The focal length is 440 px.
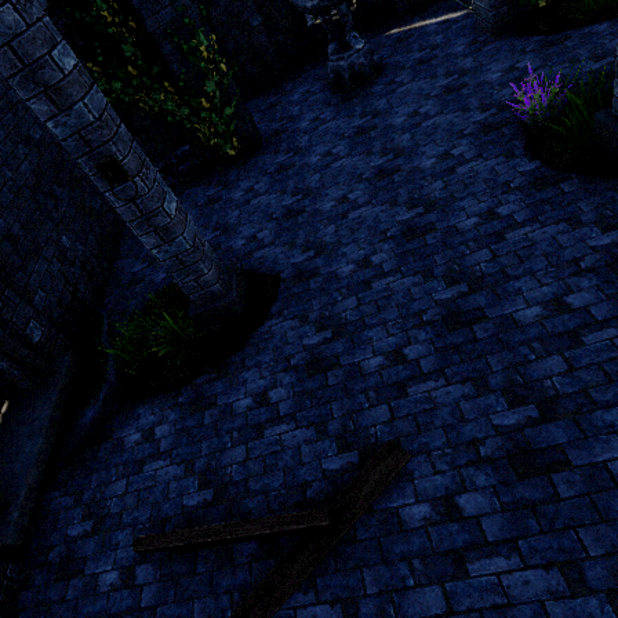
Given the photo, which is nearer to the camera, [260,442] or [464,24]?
[260,442]

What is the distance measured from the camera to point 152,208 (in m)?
4.46

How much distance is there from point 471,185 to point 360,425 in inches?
136

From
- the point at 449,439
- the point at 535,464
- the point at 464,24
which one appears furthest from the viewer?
the point at 464,24

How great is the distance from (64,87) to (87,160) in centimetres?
65

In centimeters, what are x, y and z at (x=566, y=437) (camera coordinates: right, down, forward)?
(192, 98, 356)

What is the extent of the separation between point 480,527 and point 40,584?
14.2 ft

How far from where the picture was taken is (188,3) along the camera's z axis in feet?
22.8

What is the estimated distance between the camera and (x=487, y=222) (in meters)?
5.31

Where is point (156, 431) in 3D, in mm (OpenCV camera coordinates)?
(-1827, 1453, 5065)

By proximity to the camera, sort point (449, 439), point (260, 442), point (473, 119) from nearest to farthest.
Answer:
1. point (449, 439)
2. point (260, 442)
3. point (473, 119)

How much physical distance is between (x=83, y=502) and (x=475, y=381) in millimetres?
4379

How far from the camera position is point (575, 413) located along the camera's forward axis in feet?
12.0

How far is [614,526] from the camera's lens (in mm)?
3119

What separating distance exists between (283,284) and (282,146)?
12.7 ft

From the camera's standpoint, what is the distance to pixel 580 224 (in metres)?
4.82

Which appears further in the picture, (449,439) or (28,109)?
(28,109)

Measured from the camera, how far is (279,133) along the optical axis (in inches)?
356

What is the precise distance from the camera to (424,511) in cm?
355

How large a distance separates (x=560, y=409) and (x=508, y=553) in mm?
1202

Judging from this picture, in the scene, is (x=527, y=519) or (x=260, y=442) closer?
(x=527, y=519)

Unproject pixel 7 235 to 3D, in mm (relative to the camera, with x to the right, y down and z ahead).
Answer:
(-4290, -1049, 5861)

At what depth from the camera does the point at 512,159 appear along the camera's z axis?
5.85 meters
